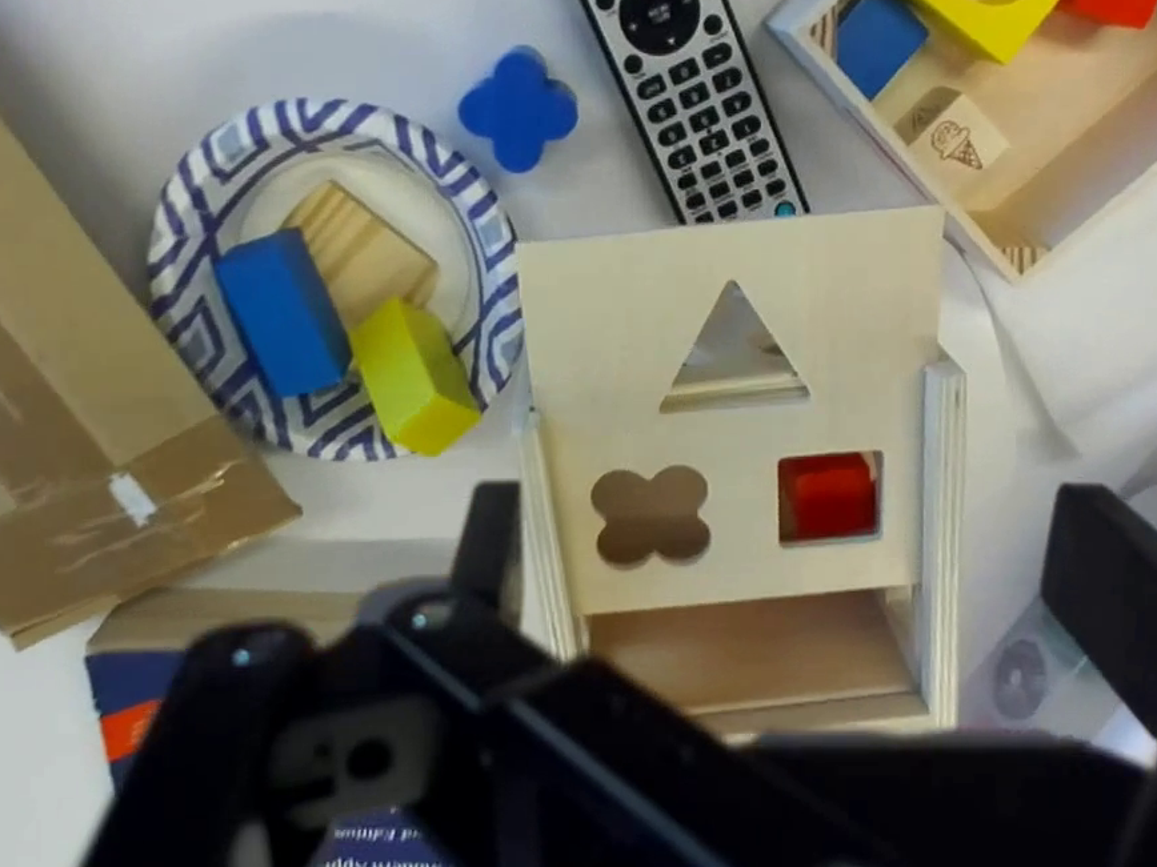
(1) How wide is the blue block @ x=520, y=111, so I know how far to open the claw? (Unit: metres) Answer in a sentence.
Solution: Side to side, the width of the blue block @ x=520, y=111 is about 0.032 m.
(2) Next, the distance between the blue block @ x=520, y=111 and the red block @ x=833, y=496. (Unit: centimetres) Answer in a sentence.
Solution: As the crow flies, the blue block @ x=520, y=111 to the red block @ x=833, y=496 is 17.5 cm.
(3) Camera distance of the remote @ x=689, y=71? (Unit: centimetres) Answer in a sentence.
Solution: The remote @ x=689, y=71 has a depth from the camera of 36.6 cm.
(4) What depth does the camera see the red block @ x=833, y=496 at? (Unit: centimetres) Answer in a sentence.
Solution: The red block @ x=833, y=496 appears at a camera distance of 32.2 cm.
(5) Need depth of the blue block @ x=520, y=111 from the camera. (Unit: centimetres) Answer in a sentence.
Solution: From where the picture was taken, the blue block @ x=520, y=111 is about 35.3 cm away.
